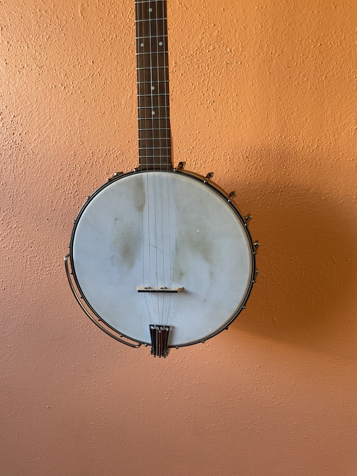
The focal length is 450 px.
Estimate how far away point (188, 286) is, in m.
0.697
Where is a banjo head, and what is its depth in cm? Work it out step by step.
Position in the image: (162, 256)
Edges: (75, 220), (250, 292)
Size in pixels = sqrt((250 - 75)^2 + (292 - 220)^2) = 189 px
Physical size ≈ 29.0 cm
Distance = focal length * physical size / size in pixels = 450 * 29.0 / 189 = 69.0 cm
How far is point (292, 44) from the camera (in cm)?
74.8
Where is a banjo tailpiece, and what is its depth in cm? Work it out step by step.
Position in the image: (159, 340)
Edges: (158, 325), (160, 356)
Size in pixels = sqrt((160 - 158)^2 + (356 - 325)^2) = 31 px
Physical size ≈ 4.9 cm
Distance = focal length * physical size / size in pixels = 450 * 4.9 / 31 = 71.1 cm
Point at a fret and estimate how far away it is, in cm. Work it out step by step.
Position in the image: (151, 67)
Edges: (136, 68), (168, 66)
Size in pixels = sqrt((168 - 136)^2 + (68 - 66)^2) = 32 px
Physical size ≈ 4.6 cm
Distance = focal length * physical size / size in pixels = 450 * 4.6 / 32 = 64.7 cm
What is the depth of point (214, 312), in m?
0.695
